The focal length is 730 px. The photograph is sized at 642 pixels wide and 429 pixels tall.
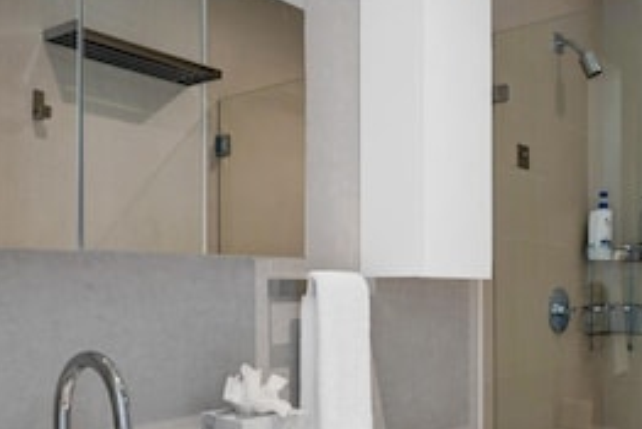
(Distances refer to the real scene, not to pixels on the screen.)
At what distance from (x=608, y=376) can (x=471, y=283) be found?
0.65m

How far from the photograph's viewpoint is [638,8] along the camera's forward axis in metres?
2.29

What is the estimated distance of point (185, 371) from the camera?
1.37 m

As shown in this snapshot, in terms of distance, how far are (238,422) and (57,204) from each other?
44cm

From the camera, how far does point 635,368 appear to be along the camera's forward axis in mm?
2198

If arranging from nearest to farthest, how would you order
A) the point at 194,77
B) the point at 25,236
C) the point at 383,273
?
1. the point at 25,236
2. the point at 194,77
3. the point at 383,273

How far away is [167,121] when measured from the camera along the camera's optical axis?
132cm

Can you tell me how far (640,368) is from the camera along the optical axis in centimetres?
219

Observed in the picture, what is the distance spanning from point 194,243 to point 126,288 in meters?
0.13

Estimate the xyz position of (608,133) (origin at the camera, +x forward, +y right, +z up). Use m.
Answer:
(2.32, 0.95, 0.27)

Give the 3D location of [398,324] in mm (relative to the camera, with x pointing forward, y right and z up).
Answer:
(1792, 196, -275)

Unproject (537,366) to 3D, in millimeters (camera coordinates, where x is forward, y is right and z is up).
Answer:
(2165, 676, -472)

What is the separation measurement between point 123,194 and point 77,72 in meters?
0.19

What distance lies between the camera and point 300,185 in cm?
156

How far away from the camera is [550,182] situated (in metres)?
2.24

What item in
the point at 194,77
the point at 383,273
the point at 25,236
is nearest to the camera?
the point at 25,236

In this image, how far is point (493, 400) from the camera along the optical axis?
205cm

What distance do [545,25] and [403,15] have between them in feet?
2.69

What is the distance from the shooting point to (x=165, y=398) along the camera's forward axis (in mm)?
1333

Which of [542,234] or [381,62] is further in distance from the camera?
[542,234]

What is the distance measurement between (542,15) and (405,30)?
36.7 inches

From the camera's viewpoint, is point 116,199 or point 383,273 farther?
point 383,273

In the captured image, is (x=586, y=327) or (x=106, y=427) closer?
(x=106, y=427)
